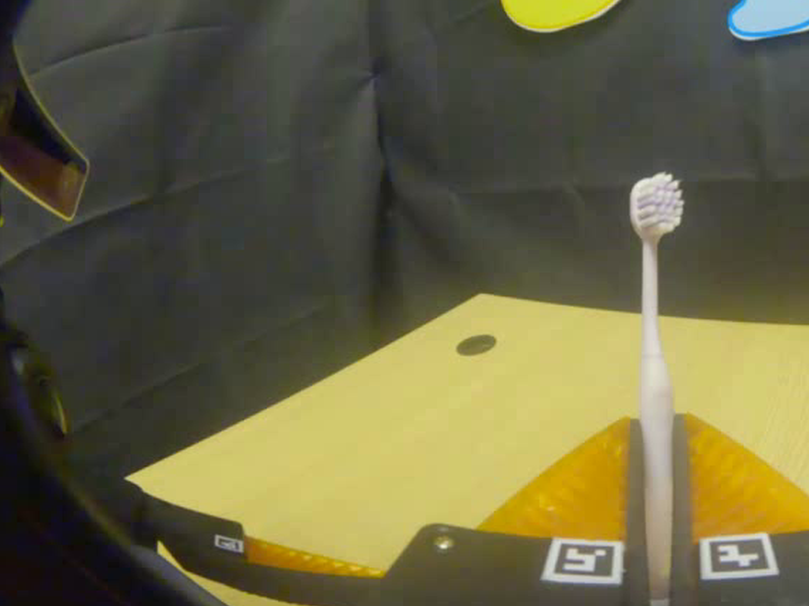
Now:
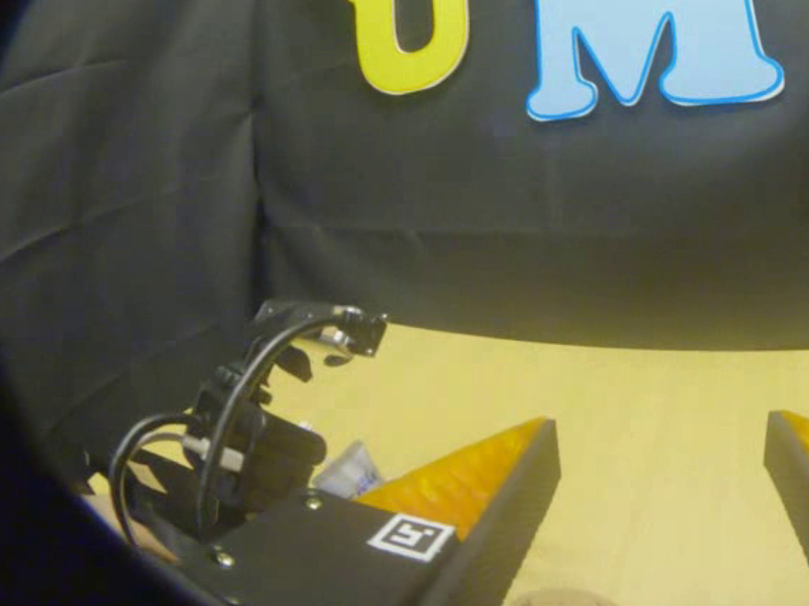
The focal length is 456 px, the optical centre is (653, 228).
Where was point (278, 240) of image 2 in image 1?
[406, 212]
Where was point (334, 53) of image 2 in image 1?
[468, 1]
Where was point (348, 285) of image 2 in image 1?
[488, 261]
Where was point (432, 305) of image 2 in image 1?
[596, 281]
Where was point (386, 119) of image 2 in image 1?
[539, 62]
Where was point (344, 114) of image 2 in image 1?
[483, 64]
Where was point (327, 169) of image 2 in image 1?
[465, 124]
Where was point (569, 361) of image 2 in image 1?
[791, 348]
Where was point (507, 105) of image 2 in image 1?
[699, 28]
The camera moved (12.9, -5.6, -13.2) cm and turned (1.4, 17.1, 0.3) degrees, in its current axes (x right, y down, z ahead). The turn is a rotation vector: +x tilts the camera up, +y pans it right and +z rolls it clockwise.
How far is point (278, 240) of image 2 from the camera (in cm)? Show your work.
Same point in image 1: (406, 212)
Lens distortion: too large to triangulate
Depth by eye ≈ 84.0 cm
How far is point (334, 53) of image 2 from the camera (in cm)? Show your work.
Same point in image 1: (468, 1)
Lens distortion: too large to triangulate
Depth by eye ≈ 69.0 cm
